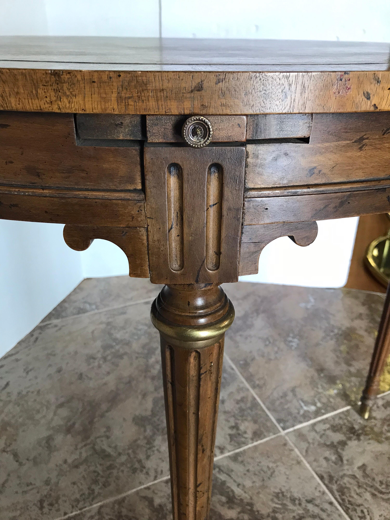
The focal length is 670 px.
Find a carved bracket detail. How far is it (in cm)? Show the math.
Pixel: (116, 237)
Edges: (64, 228), (146, 255)
Span in the image = sqrt((146 - 64)^2 + (255 - 228)^2) = 86 px
Actual span: about 5.6 cm
Distance = focal length * actual span / span in the image = 670 * 5.6 / 86 = 43.6 cm
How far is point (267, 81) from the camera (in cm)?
38.9
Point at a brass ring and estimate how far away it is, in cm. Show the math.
Pixel: (193, 330)
Edges: (155, 326), (231, 323)
Span in the image = sqrt((231 - 155)^2 + (326 - 323)^2) = 76 px
Actual span: about 5.5 cm
Distance = focal length * actual span / span in the image = 670 * 5.5 / 76 = 48.5 cm
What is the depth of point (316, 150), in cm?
41.7
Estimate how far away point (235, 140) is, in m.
0.401
